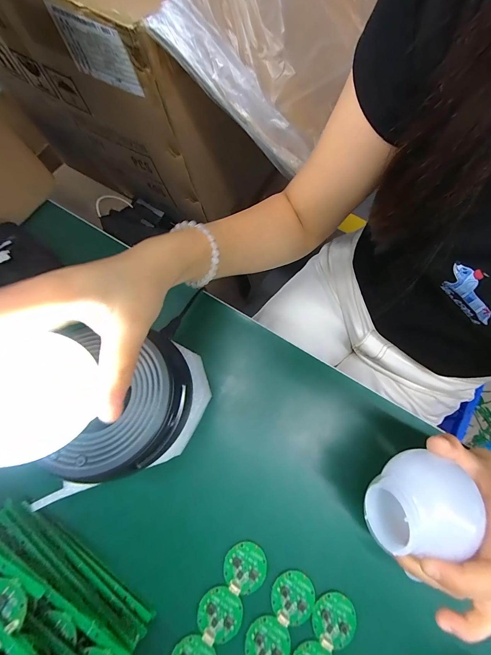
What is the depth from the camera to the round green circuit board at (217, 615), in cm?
23.2
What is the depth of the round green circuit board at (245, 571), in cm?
24.3
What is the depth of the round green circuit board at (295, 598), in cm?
23.8
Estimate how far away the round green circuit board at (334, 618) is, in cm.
23.4
